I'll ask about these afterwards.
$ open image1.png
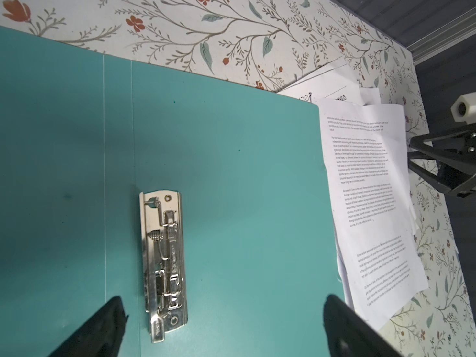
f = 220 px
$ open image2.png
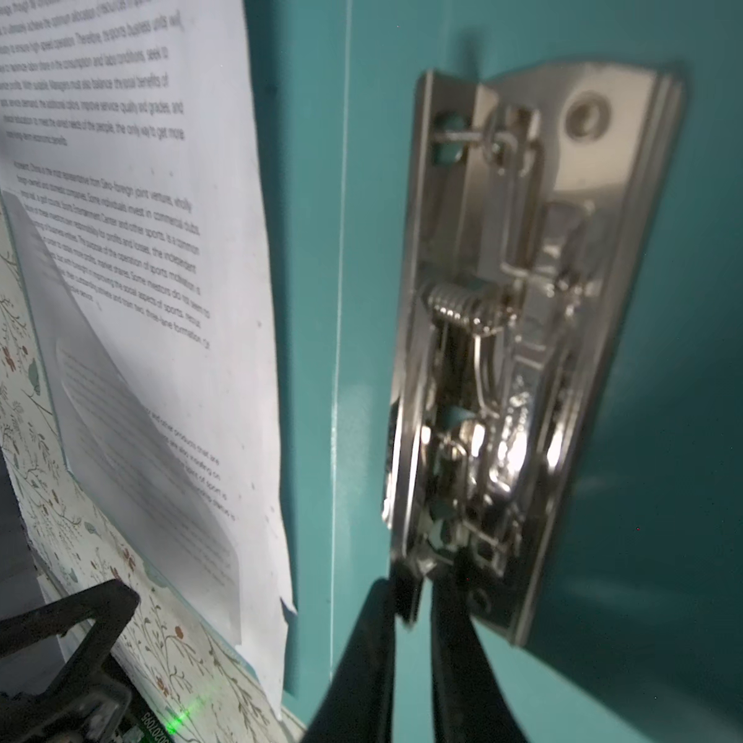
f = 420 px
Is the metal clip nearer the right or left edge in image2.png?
Right.
